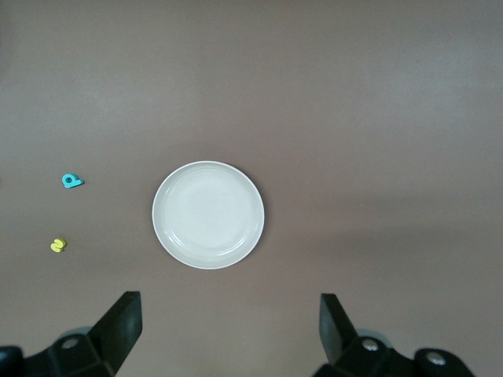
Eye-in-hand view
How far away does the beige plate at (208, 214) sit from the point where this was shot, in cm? 55.7 centimeters
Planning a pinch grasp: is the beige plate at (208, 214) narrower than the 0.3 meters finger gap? yep
